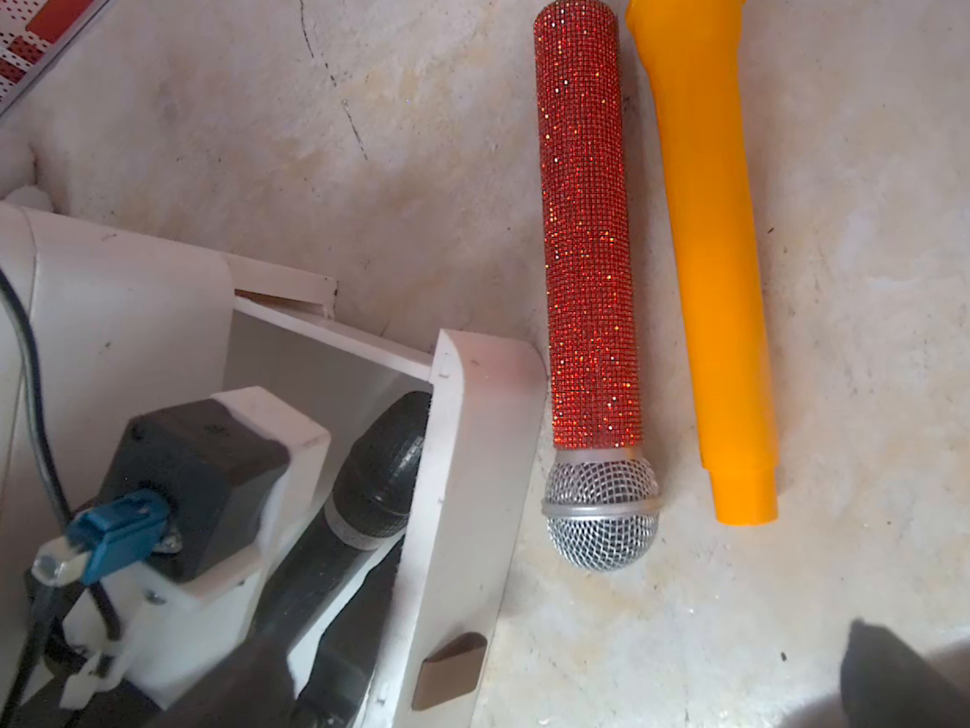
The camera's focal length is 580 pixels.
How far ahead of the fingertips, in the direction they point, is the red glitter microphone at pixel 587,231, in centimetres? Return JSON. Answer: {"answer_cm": 18.7}
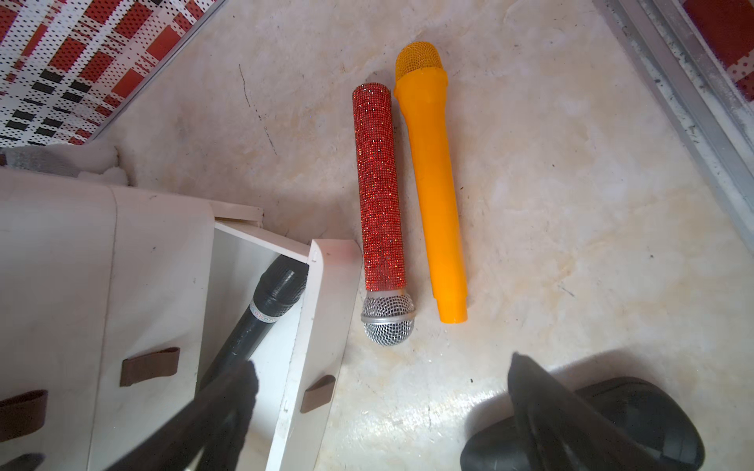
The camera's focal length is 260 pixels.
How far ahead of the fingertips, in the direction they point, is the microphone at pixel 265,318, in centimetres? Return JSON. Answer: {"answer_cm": 15.2}
